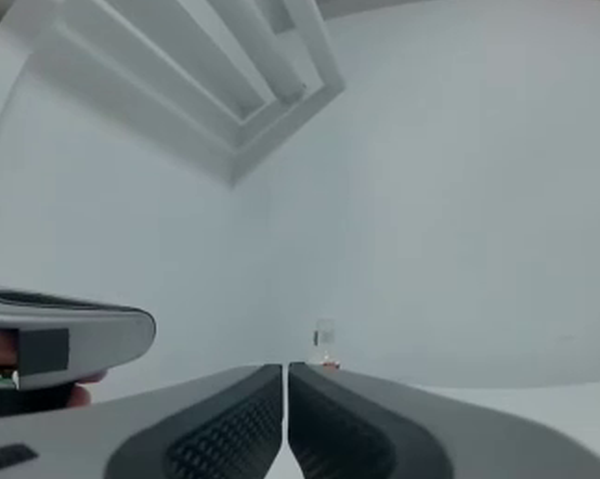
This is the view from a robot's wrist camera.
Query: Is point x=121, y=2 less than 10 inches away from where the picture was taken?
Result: no
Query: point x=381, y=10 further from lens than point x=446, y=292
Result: yes
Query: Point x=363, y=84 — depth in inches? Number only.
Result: 43.3
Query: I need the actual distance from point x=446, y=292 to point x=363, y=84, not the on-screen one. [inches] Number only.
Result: 35.1
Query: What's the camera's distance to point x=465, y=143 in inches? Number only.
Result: 35.5
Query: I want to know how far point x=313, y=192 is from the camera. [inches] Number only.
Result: 43.2
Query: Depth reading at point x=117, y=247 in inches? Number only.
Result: 29.1
